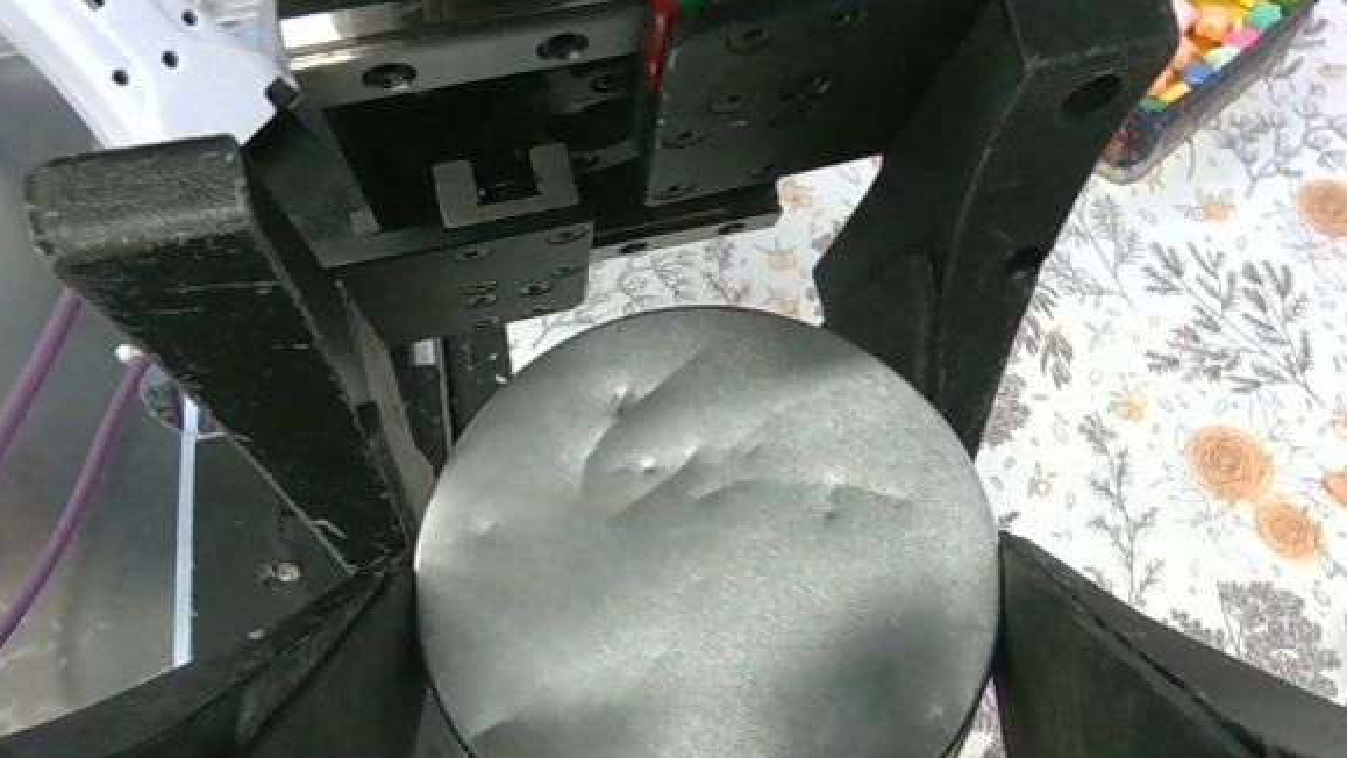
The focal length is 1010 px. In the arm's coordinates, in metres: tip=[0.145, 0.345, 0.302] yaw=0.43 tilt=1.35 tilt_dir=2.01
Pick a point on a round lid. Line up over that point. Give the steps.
Round lid: at (710, 561)
Going straight down, the gripper lands at: (704, 563)
Error right in the picture ≈ 0.001 m
Error up in the picture ≈ -0.004 m
Picture right, in the arm's axes = (cos(yaw), sin(yaw)) = (cos(0.43), sin(0.43)) = (0.909, 0.417)
Picture up, in the arm's axes = (-sin(yaw), cos(yaw)) = (-0.417, 0.909)
Move = error right · picture right + error up · picture up = 0.001 · (0.909, 0.417) + (-0.004) · (-0.417, 0.909) = (0.003, -0.003) m
Goal = tip + move = (0.145, 0.345) + (0.003, -0.003) = (0.148, 0.342) m
Distance to move = √(0.003² + (-0.003)²) = 0.004 m
Lined up before moving (within 0.02 m)? 0.004 < 0.02, so yes
